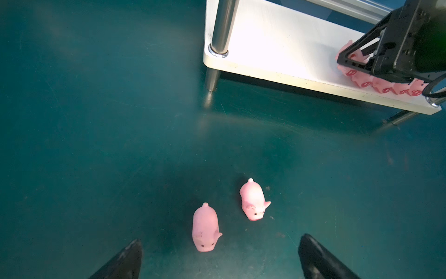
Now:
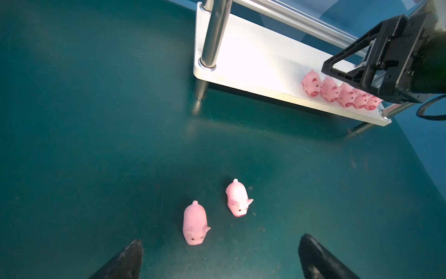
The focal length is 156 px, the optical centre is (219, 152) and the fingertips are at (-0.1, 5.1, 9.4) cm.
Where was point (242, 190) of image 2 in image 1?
[258, 191]
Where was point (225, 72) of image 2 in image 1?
[238, 58]
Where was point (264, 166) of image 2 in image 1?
[283, 163]
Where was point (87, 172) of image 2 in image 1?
[93, 171]
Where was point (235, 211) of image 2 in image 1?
[250, 215]
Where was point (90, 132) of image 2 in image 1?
[97, 129]
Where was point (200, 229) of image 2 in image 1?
[211, 234]
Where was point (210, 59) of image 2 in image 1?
[221, 45]
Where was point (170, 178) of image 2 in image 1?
[179, 177]
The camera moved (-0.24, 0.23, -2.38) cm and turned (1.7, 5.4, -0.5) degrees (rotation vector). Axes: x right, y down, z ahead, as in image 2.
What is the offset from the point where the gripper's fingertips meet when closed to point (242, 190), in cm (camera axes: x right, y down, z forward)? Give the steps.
In image 1: (258, 191)
Lens distortion: small
Without the rotation = (258, 191) rotated by (-1.7, -5.4, 0.5) degrees = (243, 195)
Disparity in y = 195 - 190 = 5 px, too small to triangulate
Estimated depth: about 23.2 cm
Right of the camera: about 3.4 cm
Down from the camera: about 5.2 cm
Offset = (right, down, depth) - fingertips = (3.4, 5.2, 23.2) - (-0.1, 5.1, 9.4) = (3.5, 0.1, 13.8) cm
Would the fingertips close on that exact spot? no
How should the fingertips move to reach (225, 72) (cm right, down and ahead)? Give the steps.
In image 1: (238, 58)
Lens distortion: small
Without the rotation = (238, 58) rotated by (-1.7, -5.4, 0.5) degrees = (224, 65)
Disparity in y = 65 - 72 = -7 px, too small to triangulate
Estimated depth: about 26.0 cm
Right of the camera: about 0.9 cm
Down from the camera: about -12.6 cm
Offset = (right, down, depth) - fingertips = (0.9, -12.6, 26.0) - (-0.1, 5.1, 9.4) = (1.0, -17.7, 16.6) cm
Would the fingertips close on that exact spot? no
